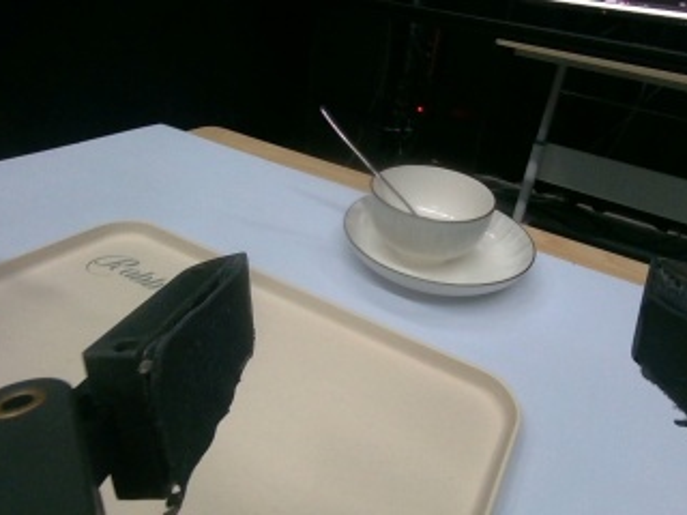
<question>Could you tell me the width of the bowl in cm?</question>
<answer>10.9 cm</answer>
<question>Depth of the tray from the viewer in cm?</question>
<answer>27.4 cm</answer>
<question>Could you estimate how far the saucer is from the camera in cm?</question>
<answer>43.4 cm</answer>
